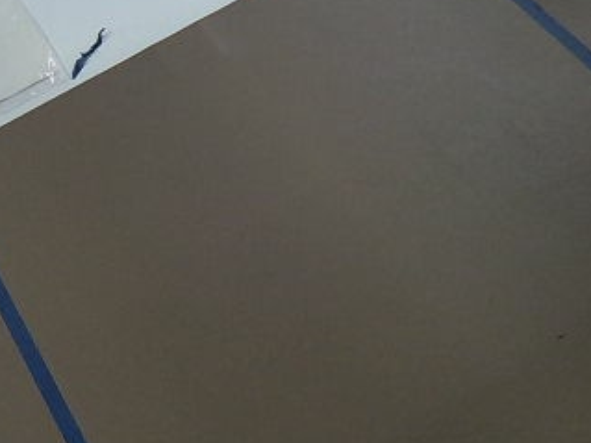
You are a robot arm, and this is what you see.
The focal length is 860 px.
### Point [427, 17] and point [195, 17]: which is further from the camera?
Point [195, 17].

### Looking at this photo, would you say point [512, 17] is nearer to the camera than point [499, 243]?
No.

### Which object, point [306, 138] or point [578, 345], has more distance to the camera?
Point [306, 138].

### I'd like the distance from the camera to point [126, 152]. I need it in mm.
567 mm.

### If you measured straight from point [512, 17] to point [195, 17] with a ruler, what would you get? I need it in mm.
283 mm.

